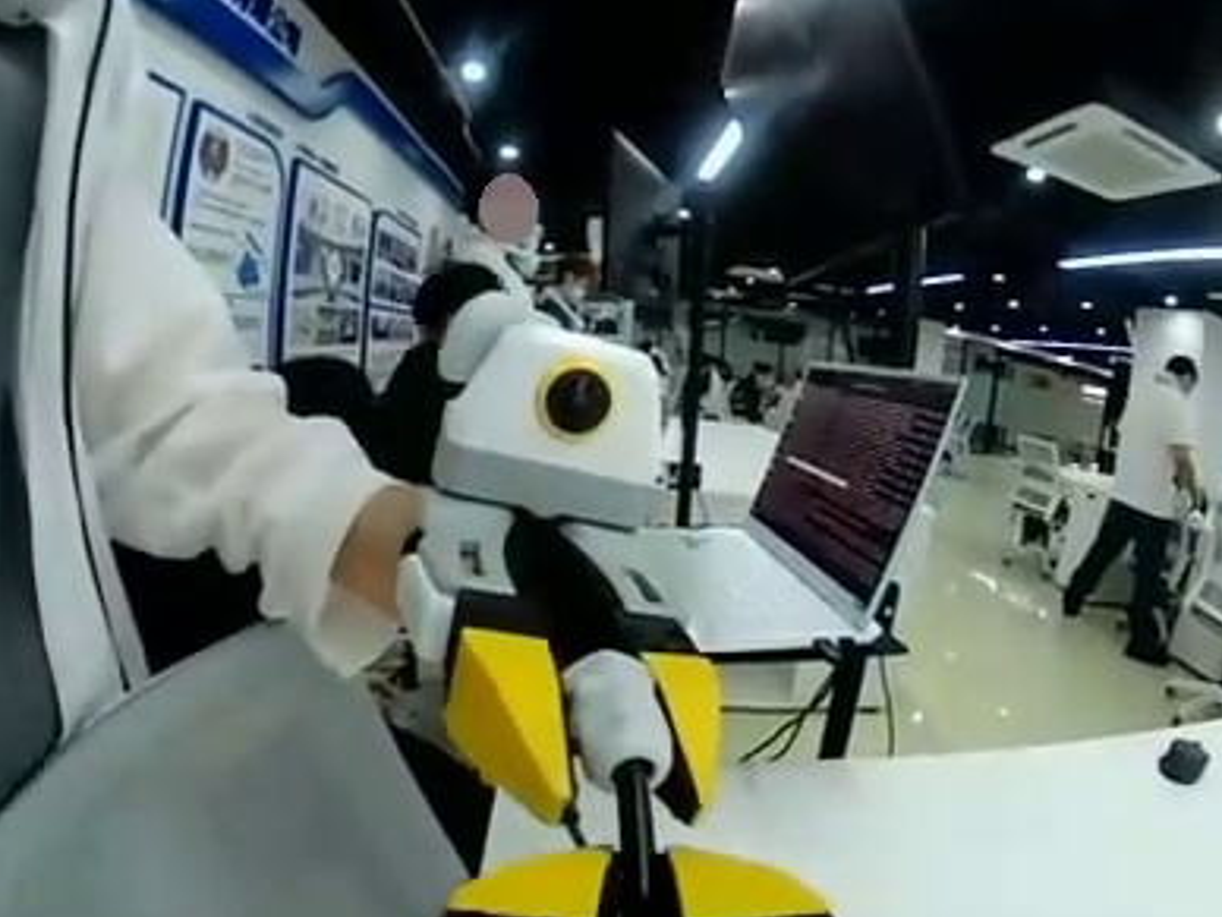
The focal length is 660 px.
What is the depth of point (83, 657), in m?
0.202
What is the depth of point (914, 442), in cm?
57.4
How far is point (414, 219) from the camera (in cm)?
328.3
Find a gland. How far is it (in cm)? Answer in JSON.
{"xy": [609, 716], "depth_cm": 13.2}
